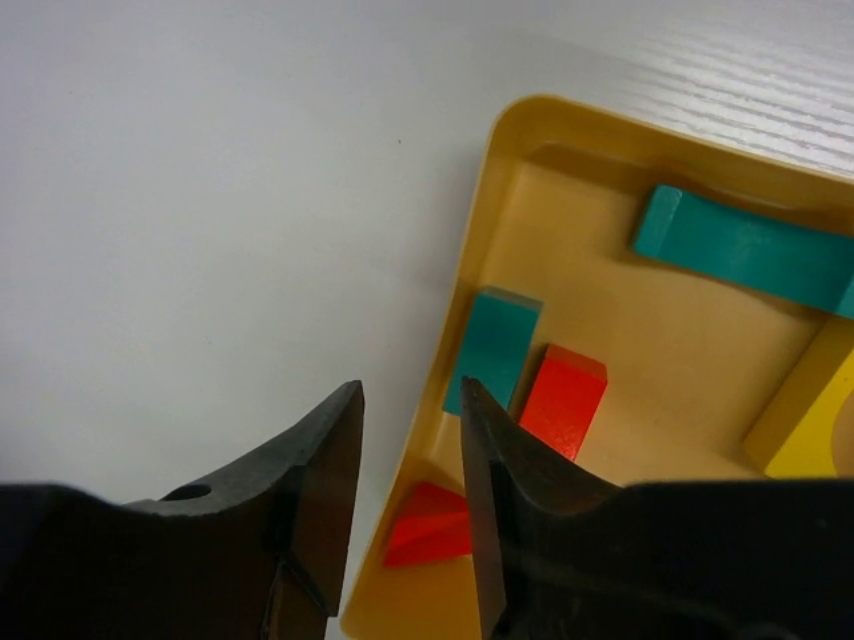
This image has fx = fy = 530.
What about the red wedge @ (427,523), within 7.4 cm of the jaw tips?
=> No
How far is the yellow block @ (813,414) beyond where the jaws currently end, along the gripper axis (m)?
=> ~0.008 m
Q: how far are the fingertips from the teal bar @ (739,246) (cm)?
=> ~12.6 cm
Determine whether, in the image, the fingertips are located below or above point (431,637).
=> Above
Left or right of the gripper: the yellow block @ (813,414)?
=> Right
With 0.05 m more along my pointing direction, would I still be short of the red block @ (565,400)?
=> No
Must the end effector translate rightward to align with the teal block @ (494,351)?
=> Yes
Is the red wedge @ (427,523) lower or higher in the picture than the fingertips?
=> Lower
